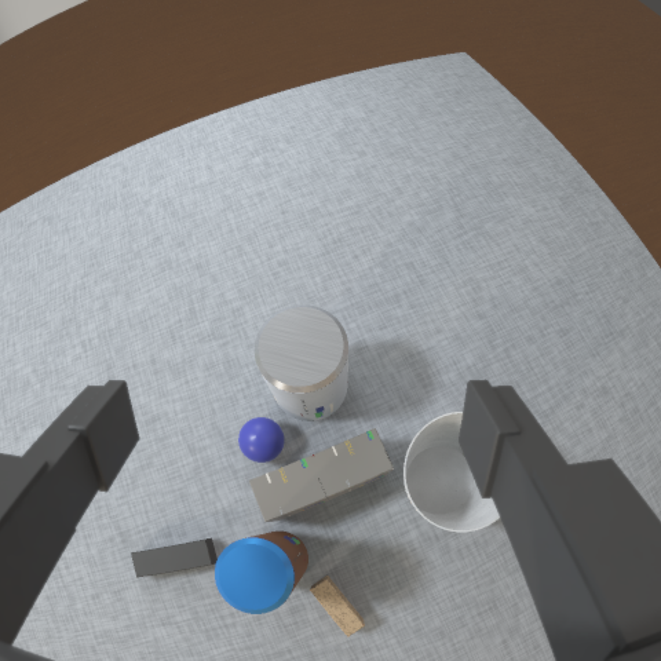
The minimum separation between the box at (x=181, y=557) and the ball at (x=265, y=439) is 9 centimeters.
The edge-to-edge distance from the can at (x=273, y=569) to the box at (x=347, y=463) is 1 centimeter.
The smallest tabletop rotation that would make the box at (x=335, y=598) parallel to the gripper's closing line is 53°.
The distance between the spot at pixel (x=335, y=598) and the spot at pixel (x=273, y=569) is 12 centimeters.
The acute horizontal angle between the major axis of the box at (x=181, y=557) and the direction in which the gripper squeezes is 16°.
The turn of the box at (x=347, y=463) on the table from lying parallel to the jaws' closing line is 23°.
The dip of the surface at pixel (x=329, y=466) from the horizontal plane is 0°.
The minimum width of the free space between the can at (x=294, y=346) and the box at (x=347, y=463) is 4 centimeters.
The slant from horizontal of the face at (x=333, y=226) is 0°.
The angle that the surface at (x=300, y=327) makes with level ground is 0°.
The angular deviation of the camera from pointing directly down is 24°.
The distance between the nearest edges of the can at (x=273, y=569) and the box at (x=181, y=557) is 3 centimeters.
